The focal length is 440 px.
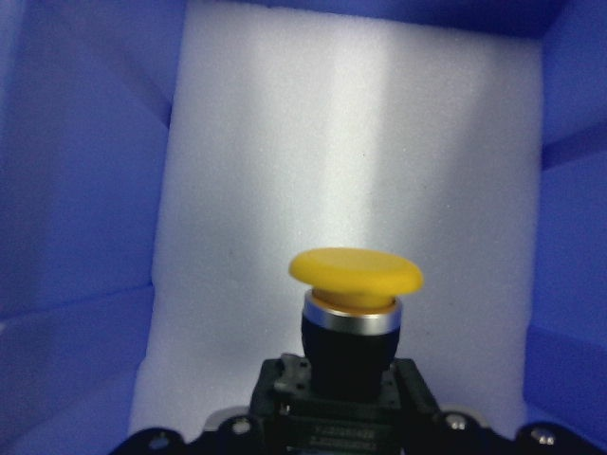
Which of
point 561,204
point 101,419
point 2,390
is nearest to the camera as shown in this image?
point 2,390

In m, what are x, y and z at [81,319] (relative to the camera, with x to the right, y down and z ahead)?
(-0.072, 0.030, 0.141)

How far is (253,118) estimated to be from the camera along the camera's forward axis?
0.209m

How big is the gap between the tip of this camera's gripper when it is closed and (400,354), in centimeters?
5.3

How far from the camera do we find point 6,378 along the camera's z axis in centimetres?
10.9

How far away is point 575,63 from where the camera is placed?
0.624 feet

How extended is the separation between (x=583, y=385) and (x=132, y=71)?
20.4 centimetres

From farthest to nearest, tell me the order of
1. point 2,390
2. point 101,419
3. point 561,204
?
point 561,204 > point 101,419 > point 2,390

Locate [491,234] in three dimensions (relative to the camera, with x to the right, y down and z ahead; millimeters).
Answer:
(87, 3, 207)

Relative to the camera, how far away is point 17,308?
0.110 metres

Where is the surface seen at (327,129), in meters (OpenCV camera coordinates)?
(0.011, -0.047, 0.210)

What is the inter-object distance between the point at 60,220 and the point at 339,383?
0.304 ft

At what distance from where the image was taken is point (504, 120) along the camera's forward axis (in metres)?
0.211

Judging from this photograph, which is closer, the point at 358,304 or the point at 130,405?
the point at 358,304

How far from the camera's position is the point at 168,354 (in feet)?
0.655

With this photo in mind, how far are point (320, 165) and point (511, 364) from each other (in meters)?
0.128

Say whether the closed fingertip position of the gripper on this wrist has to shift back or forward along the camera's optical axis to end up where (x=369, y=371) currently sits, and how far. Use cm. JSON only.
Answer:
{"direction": "back", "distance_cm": 3.0}

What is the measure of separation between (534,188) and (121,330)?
193mm

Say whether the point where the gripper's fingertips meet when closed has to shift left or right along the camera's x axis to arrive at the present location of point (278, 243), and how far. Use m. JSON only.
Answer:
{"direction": "left", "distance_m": 0.024}

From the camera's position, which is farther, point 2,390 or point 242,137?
point 242,137

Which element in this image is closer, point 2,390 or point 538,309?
point 2,390

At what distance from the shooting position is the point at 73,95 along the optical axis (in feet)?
0.406

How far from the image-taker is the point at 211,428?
0.112m

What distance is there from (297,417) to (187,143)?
0.442ft

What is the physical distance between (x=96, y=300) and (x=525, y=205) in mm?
188

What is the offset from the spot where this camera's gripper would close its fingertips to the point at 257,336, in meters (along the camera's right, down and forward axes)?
(-0.034, -0.008, 0.042)

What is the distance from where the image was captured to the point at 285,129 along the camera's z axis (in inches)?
8.22
